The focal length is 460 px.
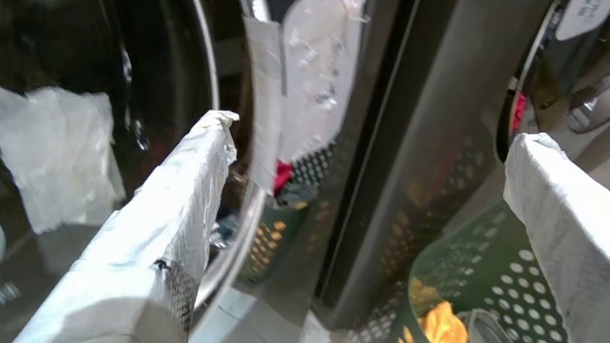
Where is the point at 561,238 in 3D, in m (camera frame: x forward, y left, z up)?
(0.096, -0.055, -0.014)

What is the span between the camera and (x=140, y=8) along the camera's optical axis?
0.168 m

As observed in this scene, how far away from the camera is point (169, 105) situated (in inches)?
8.06

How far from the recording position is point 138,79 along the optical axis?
0.185 metres

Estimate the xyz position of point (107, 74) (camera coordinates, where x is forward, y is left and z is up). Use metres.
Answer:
(0.175, 0.074, 0.037)

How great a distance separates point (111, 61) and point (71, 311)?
12.4 centimetres

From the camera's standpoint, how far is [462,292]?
0.679 m

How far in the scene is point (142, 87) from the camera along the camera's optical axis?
190 millimetres

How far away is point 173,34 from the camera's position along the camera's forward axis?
184 mm

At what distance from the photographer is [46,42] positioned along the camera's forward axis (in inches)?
6.06

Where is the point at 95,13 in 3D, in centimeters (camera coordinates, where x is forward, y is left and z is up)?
(15.9, 7.1, 5.4)

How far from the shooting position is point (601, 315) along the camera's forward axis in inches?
3.21

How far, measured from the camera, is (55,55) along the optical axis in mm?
159
